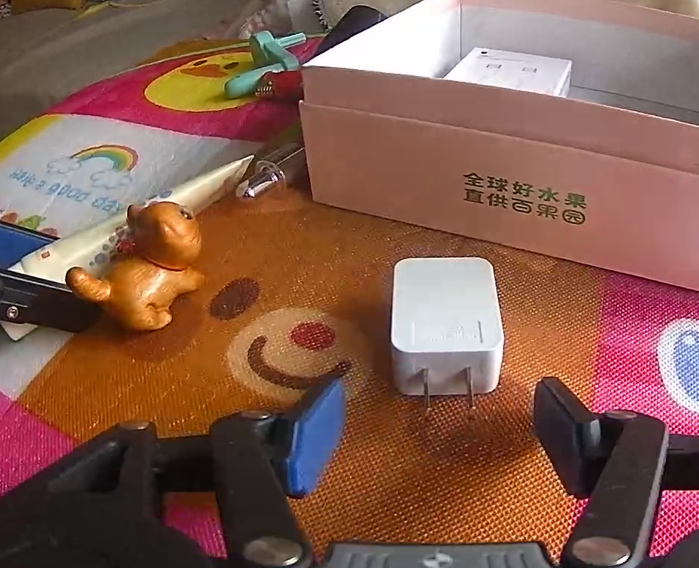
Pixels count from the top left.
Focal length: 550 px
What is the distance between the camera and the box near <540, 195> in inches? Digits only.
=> 7.8
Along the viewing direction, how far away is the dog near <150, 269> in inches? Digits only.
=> 7.7
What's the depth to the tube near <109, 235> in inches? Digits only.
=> 8.5
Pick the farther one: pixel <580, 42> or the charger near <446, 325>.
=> pixel <580, 42>
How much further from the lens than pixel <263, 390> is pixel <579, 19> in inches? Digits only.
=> 5.2
